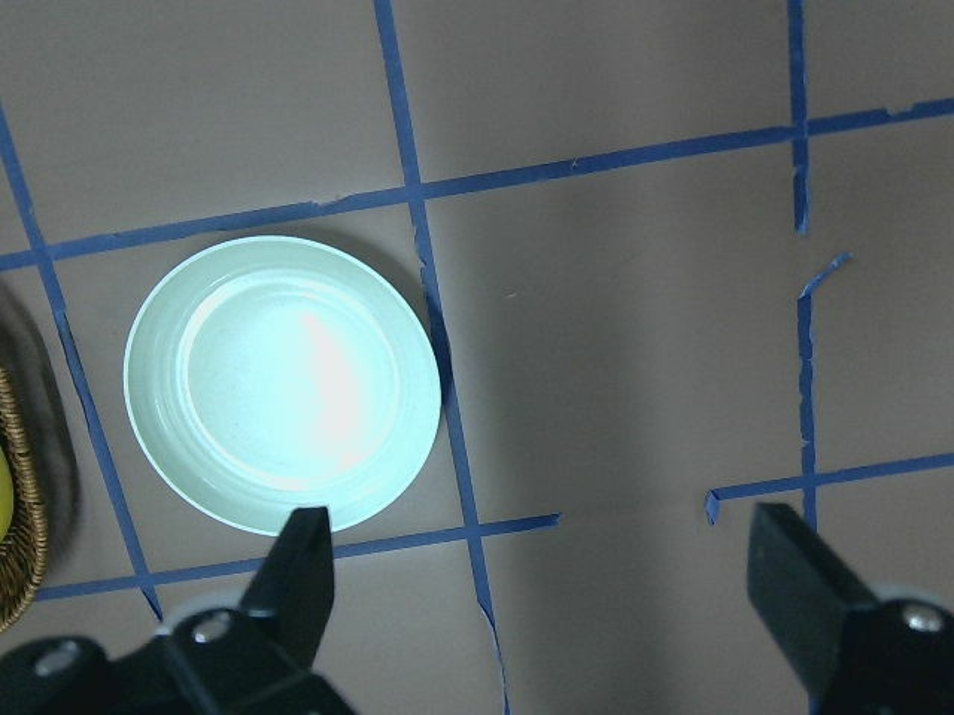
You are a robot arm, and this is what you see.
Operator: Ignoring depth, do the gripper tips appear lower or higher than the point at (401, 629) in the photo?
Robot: Higher
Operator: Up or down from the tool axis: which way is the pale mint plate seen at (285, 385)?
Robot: Down
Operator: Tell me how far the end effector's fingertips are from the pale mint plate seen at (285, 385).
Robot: About 33.1 centimetres
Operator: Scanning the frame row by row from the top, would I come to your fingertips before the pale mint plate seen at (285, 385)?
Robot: No
